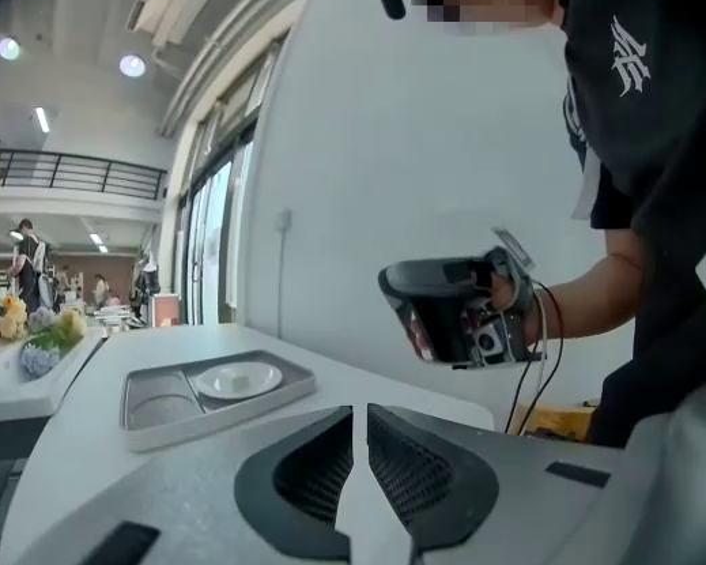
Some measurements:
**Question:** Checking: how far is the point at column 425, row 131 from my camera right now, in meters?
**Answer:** 0.558 m.

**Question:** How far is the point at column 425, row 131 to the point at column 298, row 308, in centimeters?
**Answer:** 77.5 cm.

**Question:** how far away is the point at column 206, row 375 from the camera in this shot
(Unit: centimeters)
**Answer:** 34.2 cm.

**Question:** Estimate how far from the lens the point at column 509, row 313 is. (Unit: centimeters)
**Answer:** 15.8 cm.

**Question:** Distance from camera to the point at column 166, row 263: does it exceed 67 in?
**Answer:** Yes.

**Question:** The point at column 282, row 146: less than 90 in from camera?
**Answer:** Yes.

